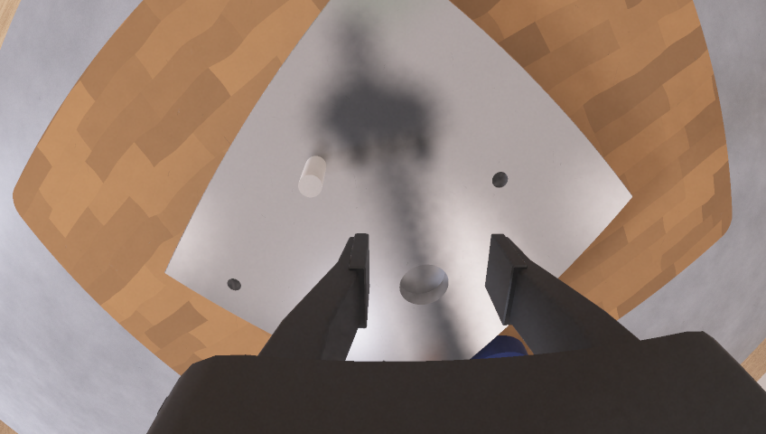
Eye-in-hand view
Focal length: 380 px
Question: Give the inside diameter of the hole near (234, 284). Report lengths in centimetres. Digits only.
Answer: 1

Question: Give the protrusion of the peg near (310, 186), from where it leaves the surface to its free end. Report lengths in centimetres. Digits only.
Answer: 3

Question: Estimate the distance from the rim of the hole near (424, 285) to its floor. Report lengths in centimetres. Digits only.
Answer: 1

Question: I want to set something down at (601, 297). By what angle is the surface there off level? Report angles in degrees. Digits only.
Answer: 0

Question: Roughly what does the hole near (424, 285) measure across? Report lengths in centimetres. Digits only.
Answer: 3

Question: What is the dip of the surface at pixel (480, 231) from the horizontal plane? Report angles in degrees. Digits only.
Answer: 0

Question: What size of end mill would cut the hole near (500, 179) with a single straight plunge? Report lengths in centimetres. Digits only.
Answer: 1

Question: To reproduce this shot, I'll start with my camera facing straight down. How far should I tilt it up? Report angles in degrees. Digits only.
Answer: 26

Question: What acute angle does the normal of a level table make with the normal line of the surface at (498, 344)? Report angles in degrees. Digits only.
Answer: 90

